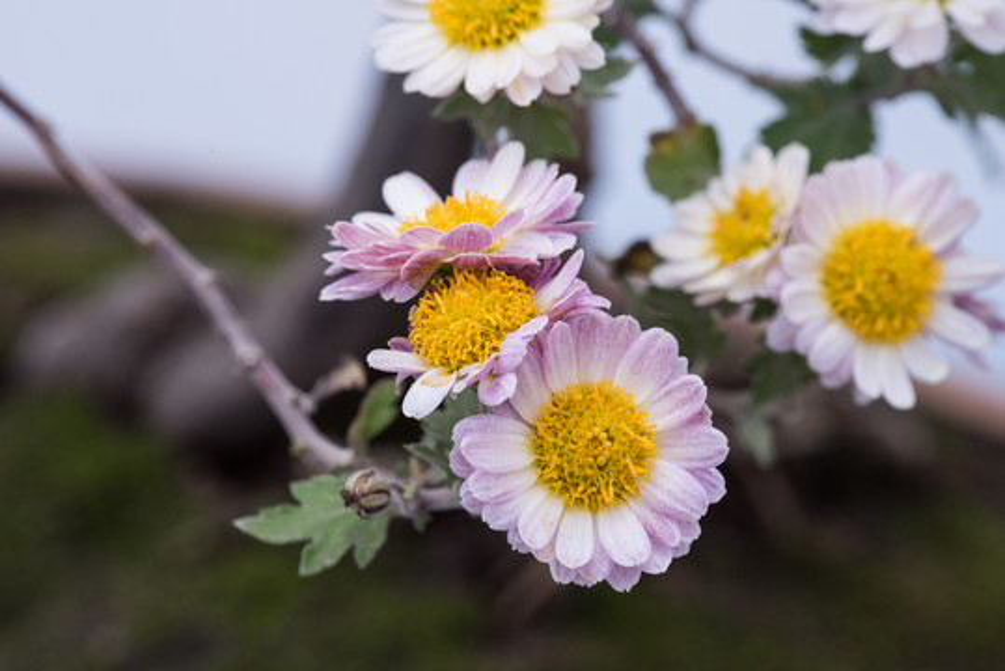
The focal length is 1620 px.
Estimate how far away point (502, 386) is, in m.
0.210
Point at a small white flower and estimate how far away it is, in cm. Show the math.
Pixel: (881, 278)
Edges: (877, 397), (882, 161)
Apparent size = sqrt((882 - 877)^2 + (397 - 161)^2) = 236 px
Real size: about 3.9 cm
Distance = focal length * real size / apparent size = 1620 * 3.9 / 236 = 26.8 cm
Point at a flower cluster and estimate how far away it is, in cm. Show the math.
Pixel: (534, 371)
Edges: (399, 176), (668, 561)
Apparent size = sqrt((668 - 399)^2 + (561 - 176)^2) = 470 px
Real size: about 6.4 cm
Distance = focal length * real size / apparent size = 1620 * 6.4 / 470 = 22.1 cm
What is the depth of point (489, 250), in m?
0.226
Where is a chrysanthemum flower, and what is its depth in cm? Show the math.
Pixel: (595, 453)
Edges: (541, 560), (659, 328)
Apparent size = sqrt((659 - 541)^2 + (560 - 328)^2) = 260 px
Real size: about 3.5 cm
Distance = focal length * real size / apparent size = 1620 * 3.5 / 260 = 21.8 cm
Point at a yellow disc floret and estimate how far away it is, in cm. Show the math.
Pixel: (593, 446)
Edges: (586, 383), (599, 509)
Apparent size = sqrt((599 - 586)^2 + (509 - 383)^2) = 127 px
Real size: about 1.8 cm
Distance = focal length * real size / apparent size = 1620 * 1.8 / 127 = 23.0 cm
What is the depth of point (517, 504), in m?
0.220
